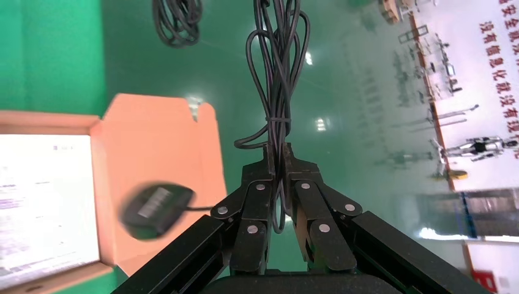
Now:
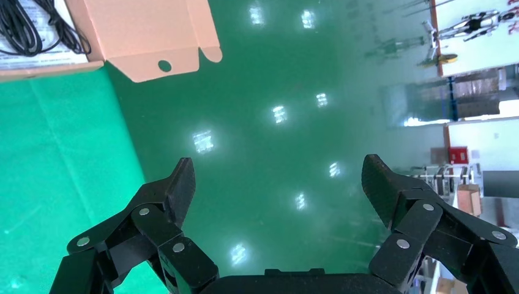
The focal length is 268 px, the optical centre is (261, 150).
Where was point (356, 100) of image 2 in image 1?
hidden
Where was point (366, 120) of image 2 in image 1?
hidden
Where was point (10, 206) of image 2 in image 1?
out of view
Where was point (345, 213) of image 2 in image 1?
out of view
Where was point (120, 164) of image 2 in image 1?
out of view
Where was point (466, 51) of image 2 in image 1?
[475, 169]
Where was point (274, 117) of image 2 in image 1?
hidden
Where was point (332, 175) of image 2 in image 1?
out of view
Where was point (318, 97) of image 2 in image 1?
hidden
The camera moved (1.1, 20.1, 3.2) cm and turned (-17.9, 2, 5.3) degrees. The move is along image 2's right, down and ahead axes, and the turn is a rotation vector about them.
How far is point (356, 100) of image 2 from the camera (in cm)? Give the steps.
In image 1: hidden, so can't triangulate
Estimated depth ≈ 132.5 cm
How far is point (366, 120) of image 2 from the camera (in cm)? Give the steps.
In image 1: hidden, so can't triangulate
Estimated depth ≈ 142.1 cm
